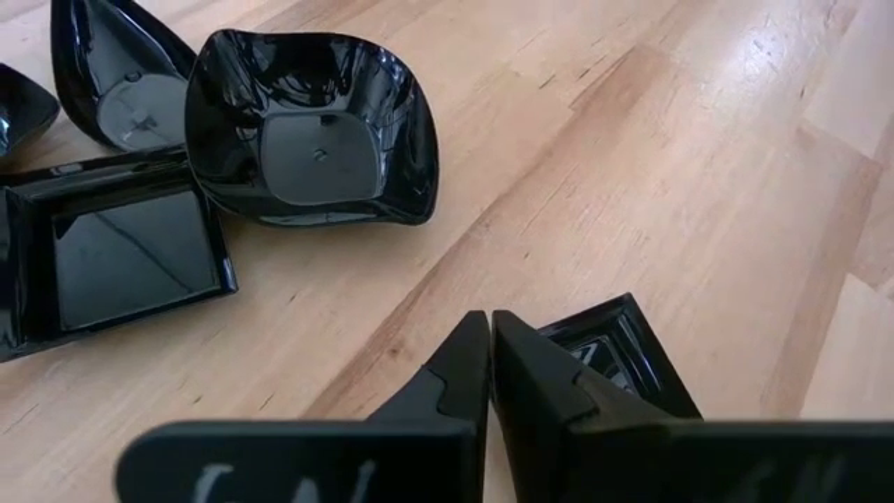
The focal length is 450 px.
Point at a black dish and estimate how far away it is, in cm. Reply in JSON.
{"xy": [312, 140], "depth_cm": 18.3}
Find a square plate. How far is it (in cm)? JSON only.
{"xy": [606, 334], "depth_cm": 16.1}
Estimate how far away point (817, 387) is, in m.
0.172
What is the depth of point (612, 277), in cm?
18.0
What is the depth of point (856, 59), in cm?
27.0
